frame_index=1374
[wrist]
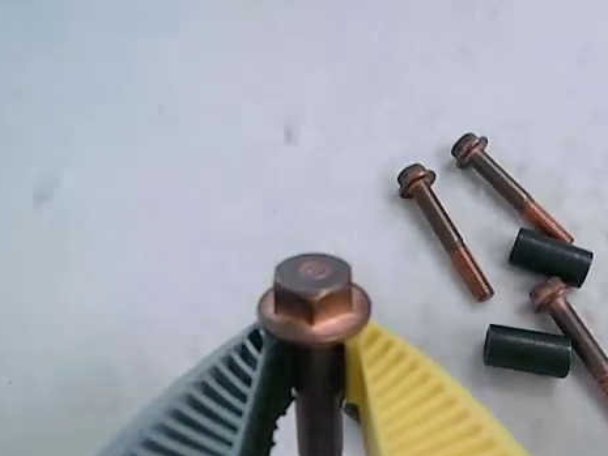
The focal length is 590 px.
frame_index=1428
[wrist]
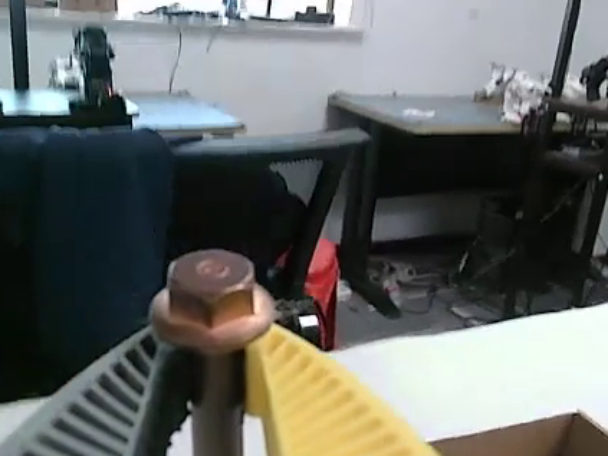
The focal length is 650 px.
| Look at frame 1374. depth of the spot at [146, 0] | 40.8 cm. |
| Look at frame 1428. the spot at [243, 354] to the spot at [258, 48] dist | 240.5 cm. |
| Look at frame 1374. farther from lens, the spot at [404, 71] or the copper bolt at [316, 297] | The spot at [404, 71]. |
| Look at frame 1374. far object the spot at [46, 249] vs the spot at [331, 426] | The spot at [46, 249]. |
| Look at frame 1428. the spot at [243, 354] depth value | 11.3 cm. |
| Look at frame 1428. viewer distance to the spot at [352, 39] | 251.7 cm. |
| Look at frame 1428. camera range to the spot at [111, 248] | 62.9 cm. |
